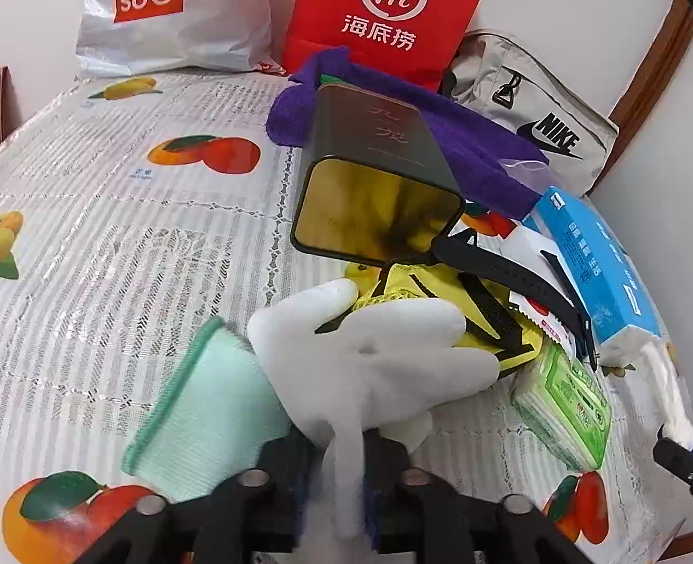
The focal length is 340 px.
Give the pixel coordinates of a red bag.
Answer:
(382, 6)

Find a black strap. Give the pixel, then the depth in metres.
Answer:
[502, 275], 0.164 metres

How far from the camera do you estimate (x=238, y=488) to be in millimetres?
65

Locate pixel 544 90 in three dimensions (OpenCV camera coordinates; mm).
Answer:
(307, -309, 395)

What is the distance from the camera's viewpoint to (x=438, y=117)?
1.377 feet

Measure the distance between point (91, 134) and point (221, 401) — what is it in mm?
256

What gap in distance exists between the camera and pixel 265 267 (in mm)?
170

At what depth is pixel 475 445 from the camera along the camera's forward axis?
0.459 ft

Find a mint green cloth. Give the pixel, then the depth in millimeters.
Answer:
(211, 407), 115 millimeters

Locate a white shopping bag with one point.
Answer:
(162, 6)

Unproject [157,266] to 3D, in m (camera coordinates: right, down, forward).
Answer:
(-0.093, -0.010, 0.149)

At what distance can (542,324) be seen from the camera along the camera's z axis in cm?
15.8

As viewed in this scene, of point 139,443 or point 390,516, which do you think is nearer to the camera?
point 390,516

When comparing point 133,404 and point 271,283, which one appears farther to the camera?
point 271,283

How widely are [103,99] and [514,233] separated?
0.408 meters

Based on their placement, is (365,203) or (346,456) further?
(365,203)

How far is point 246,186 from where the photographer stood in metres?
0.206

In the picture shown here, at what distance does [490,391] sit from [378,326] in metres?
0.091

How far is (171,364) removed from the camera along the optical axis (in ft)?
0.396

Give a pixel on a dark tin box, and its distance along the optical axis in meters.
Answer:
(376, 177), 0.150 meters

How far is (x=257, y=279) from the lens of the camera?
16.3 cm

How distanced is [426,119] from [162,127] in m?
0.322

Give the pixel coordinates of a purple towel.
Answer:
(475, 155)
